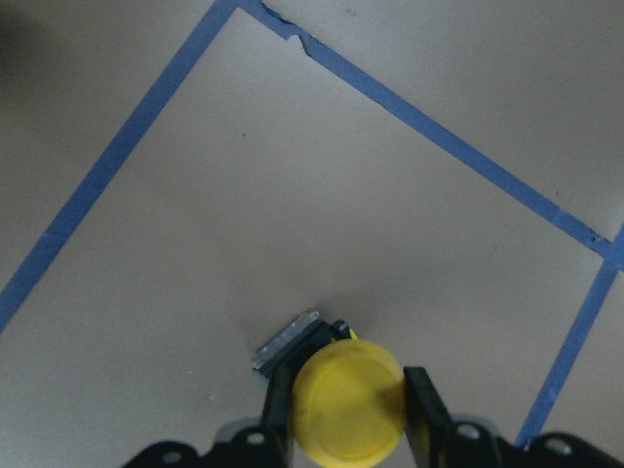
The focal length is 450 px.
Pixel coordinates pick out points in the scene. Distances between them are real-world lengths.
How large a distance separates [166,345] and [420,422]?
0.395ft

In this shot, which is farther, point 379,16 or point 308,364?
point 379,16

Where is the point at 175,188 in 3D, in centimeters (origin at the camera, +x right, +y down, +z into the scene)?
(-6.5, -2.1, 21.2)

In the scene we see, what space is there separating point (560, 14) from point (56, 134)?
0.271m

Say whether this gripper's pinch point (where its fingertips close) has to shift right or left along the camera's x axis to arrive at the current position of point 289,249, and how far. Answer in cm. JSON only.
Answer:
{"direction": "left", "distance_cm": 2.4}

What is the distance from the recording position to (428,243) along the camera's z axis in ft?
0.746

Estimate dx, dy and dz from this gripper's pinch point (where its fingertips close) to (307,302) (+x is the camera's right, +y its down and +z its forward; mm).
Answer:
(-15, -25, 55)

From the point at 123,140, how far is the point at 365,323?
142 mm

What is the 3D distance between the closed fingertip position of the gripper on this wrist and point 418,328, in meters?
0.075

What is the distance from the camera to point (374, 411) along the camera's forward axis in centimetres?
14.8

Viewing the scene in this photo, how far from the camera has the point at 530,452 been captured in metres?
0.108

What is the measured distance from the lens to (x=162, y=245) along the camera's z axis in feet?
0.684

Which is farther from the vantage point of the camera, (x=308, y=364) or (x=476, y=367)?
(x=476, y=367)

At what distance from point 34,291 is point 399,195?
174 millimetres

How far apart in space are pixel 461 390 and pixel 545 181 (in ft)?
0.386

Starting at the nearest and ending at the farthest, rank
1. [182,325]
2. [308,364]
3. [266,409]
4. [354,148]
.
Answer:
[266,409], [308,364], [182,325], [354,148]

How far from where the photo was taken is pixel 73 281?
0.660 feet

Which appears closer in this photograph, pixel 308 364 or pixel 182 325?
pixel 308 364

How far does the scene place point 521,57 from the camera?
247mm

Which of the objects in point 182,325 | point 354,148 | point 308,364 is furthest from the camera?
point 354,148

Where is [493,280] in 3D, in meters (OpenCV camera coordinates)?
(0.091, 0.023, 0.231)

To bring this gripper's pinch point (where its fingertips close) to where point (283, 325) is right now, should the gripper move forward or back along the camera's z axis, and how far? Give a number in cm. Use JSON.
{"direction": "forward", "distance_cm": 5.3}

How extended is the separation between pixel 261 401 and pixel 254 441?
0.330ft

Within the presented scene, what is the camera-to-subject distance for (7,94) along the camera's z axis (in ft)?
0.671

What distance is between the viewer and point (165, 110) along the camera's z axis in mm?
215

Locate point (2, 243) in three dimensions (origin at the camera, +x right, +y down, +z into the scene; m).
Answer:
(-0.137, 0.004, 0.198)

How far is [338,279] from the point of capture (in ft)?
0.718
